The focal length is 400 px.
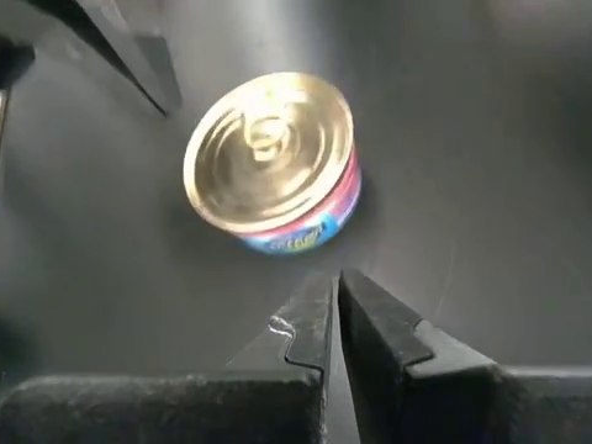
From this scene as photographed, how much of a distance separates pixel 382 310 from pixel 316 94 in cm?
13.4

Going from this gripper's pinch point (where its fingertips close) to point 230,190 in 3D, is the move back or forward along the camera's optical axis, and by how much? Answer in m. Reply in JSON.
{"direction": "forward", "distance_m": 0.077}

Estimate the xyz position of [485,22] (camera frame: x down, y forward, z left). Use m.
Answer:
(-0.118, 0.234, -0.112)

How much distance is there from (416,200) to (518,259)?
0.178 feet

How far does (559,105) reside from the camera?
0.651ft

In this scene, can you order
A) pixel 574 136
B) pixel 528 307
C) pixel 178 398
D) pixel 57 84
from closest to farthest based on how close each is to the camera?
1. pixel 178 398
2. pixel 528 307
3. pixel 574 136
4. pixel 57 84

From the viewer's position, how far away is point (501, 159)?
197mm

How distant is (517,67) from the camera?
0.707ft

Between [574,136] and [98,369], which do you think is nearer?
[574,136]

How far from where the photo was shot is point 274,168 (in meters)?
0.18

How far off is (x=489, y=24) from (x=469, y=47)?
0.02m

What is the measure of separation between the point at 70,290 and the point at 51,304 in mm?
16

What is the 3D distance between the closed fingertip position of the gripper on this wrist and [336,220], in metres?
0.09

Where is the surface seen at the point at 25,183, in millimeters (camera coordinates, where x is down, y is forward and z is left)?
(-31, 316, 212)

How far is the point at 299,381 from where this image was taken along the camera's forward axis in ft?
0.12

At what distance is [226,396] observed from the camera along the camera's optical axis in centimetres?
3.5

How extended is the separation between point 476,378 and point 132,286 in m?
0.23

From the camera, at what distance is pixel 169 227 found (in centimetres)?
24.9

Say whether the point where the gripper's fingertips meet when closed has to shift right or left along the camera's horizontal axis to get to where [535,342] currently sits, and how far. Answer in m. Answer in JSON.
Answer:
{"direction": "right", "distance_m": 0.085}

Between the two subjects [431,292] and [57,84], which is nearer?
[431,292]

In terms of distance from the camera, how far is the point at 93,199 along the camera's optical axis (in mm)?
282

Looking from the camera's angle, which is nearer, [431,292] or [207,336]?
[431,292]

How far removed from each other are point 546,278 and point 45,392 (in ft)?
0.61

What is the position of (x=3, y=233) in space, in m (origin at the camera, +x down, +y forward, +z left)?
(0.009, 0.299, 0.217)

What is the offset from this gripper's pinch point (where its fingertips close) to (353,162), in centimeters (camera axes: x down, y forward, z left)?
(-4.5, 7.5, -1.4)

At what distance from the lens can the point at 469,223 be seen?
0.622ft

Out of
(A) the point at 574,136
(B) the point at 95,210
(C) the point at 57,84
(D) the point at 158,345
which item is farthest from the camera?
(C) the point at 57,84
